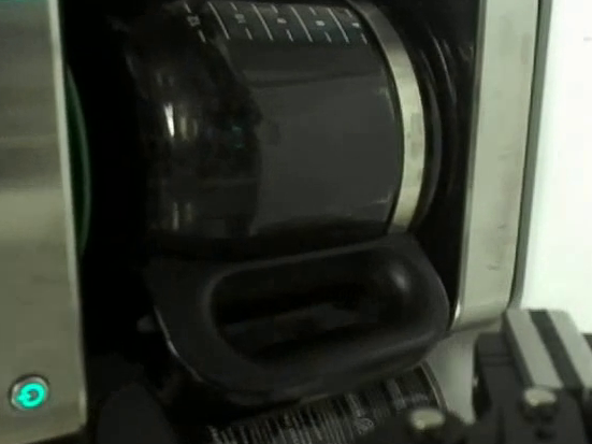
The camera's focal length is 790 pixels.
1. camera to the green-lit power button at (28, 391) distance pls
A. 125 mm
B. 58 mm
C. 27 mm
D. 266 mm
D
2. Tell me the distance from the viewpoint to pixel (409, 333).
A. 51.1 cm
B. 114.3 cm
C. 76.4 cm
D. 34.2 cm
D
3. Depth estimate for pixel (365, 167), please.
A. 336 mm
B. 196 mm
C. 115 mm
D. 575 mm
A
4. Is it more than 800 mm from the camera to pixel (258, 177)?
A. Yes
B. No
B
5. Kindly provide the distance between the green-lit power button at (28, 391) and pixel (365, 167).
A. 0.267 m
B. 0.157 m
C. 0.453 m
B
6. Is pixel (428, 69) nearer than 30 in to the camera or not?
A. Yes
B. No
A
